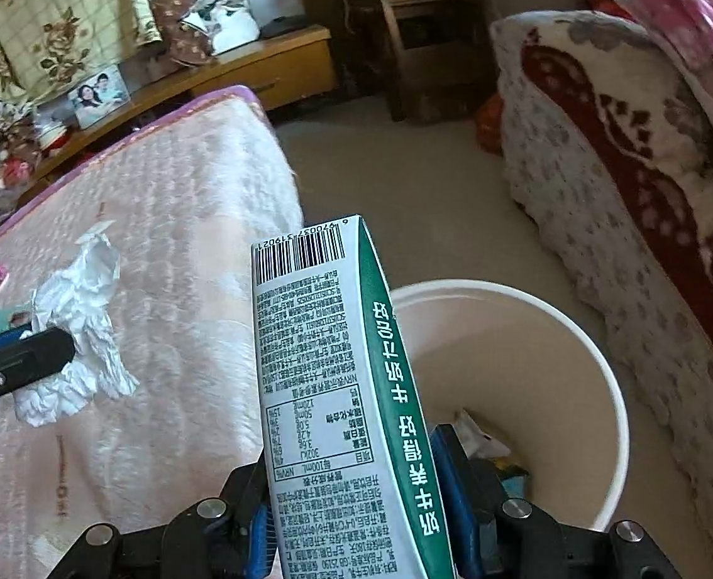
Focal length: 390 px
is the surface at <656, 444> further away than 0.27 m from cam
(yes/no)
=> Yes.
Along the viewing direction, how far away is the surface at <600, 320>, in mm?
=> 667 mm.
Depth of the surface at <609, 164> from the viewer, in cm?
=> 43.8 cm.
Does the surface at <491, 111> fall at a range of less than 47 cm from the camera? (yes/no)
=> No.
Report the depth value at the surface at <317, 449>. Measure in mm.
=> 77 mm.
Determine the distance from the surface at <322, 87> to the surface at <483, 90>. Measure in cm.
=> 59.8 cm.
